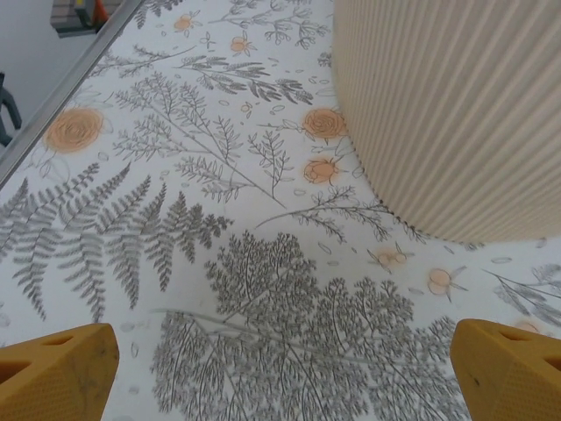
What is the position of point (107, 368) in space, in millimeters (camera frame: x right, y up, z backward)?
(-45, -42, -91)

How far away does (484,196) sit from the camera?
0.497 feet

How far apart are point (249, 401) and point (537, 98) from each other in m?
0.165

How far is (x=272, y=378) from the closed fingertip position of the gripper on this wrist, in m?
0.085

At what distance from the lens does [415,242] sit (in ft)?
0.641

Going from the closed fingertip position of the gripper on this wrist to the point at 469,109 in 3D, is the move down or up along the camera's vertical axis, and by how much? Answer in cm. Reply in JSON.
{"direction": "up", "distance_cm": 7.1}

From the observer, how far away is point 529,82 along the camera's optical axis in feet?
0.336

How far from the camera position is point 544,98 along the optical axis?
0.342 ft

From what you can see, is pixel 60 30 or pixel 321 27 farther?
pixel 60 30

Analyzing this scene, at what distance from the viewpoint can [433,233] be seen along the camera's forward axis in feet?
0.636

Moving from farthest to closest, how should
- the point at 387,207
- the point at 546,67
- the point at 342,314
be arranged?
the point at 387,207 → the point at 342,314 → the point at 546,67

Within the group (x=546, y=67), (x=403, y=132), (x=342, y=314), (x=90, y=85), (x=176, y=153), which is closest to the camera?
(x=546, y=67)

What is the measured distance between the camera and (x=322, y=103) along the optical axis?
0.246 m

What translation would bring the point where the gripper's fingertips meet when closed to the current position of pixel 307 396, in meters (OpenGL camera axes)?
(0.012, -0.052, -0.068)

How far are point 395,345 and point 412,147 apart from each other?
9.7 cm

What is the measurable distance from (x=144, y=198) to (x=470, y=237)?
0.192 meters

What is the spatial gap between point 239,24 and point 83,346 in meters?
0.285

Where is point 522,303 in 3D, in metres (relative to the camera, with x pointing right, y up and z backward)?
(0.128, -0.049, -0.178)

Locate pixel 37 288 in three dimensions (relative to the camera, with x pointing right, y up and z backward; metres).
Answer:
(-0.132, -0.043, -0.189)

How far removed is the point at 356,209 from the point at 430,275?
5.5 cm

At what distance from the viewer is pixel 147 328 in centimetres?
17.8

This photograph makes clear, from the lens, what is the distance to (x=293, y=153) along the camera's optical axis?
0.227m

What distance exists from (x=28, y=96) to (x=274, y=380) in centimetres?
32.3

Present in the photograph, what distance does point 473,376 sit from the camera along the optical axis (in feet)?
0.276

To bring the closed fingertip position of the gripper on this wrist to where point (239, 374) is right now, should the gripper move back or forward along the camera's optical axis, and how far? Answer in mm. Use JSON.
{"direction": "forward", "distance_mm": 73}

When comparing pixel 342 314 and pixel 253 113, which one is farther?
pixel 253 113

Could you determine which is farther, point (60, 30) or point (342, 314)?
point (60, 30)
